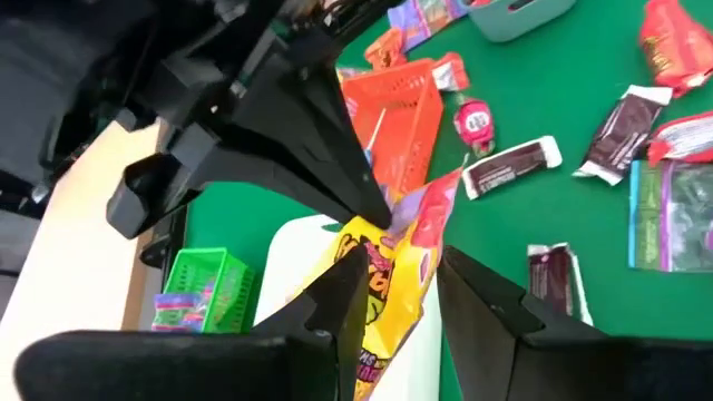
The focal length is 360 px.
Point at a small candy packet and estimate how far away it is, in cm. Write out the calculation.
Location: (625, 129)
Endpoints: (597, 175), (651, 87)
Apparent size = √((651 - 597)² + (175 - 87)²) = 103 px
Actual size ≈ 7.4 cm
Depth = focal length × actual size / apparent size = 360 × 7.4 / 103 = 25.9 cm
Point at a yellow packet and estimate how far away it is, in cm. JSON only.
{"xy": [404, 246], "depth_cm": 13.4}
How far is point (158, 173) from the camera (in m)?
0.167
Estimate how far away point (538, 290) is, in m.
0.246
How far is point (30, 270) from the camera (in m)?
1.043
